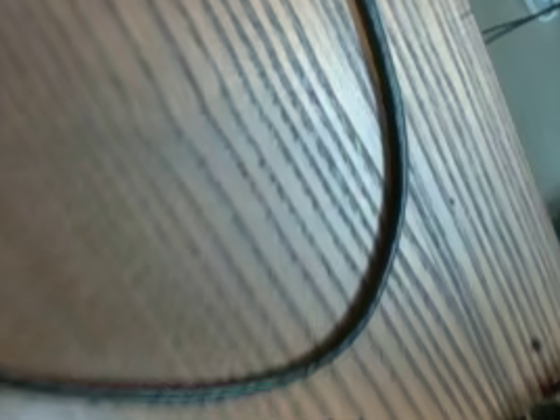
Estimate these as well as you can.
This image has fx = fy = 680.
Find the distance between the spot at (159, 333) and the camera.
1: 17.6 cm
2: 12.0 cm
1: 17.6 cm
What is the distance between the camera and the spot at (400, 264)?
1: 34.0 cm
2: 7.7 cm
3: 20.7 cm
4: 12.6 cm
3: 20.7 cm
So how far is the spot at (400, 264) from the spot at (506, 260)?
1: 4.5 cm
2: 1.1 cm
3: 2.2 cm
4: 0.5 cm
1: 4.5 cm
